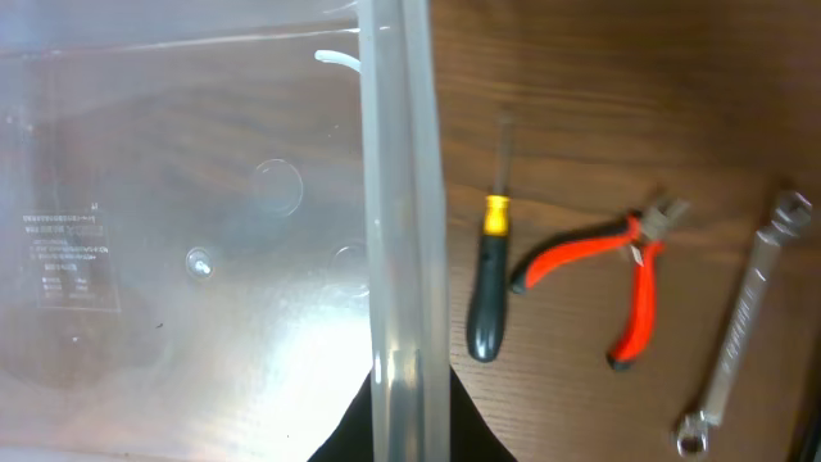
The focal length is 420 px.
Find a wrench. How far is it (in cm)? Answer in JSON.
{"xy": [790, 217], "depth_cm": 23.9}
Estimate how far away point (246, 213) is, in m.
0.270
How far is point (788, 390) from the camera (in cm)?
24.7
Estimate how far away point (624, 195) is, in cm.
24.7
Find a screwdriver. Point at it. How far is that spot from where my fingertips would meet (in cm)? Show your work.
Where the fingertips would meet: pixel (405, 382), depth ≈ 9.5 cm
Screwdriver: pixel (489, 300), depth ≈ 24.5 cm
Forward = object depth − fingertip depth = 24.5 − 9.5 = 15.0 cm
Right of the fingertips ≈ 4.9 cm
Down from the fingertips ≈ 0.7 cm
Straight-line distance = √(forward² + right² + down²) = √(15.0² + 4.9² + 0.7²) = 15.8 cm
